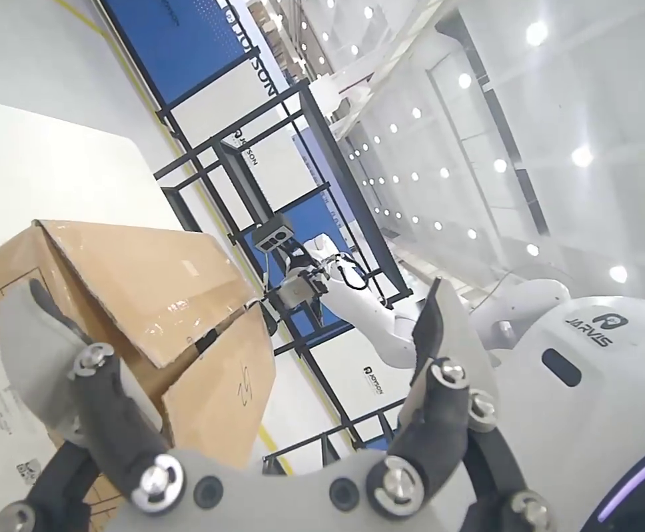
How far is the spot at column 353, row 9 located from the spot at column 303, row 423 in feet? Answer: 19.3ft
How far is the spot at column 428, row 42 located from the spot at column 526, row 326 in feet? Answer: 18.9ft
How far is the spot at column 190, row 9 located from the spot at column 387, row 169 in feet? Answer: 14.1ft
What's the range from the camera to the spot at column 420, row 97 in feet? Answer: 18.6ft
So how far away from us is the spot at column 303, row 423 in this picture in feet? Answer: 8.7ft
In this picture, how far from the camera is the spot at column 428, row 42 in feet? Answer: 16.4ft
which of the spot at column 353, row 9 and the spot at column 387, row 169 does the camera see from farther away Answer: the spot at column 387, row 169
